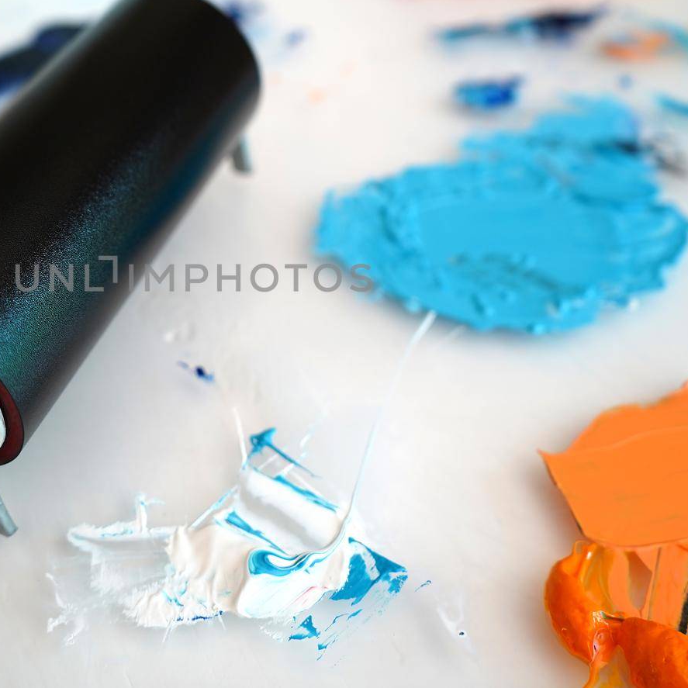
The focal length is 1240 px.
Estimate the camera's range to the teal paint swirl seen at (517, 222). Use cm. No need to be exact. The teal paint swirl seen at (517, 222) sits about 35 cm away.
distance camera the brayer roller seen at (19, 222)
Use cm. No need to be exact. It's roughly 27 cm from the lens.
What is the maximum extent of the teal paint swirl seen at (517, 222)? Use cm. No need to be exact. Maybe 10 cm.
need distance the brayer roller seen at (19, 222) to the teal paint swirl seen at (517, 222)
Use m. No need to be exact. ~0.15 m
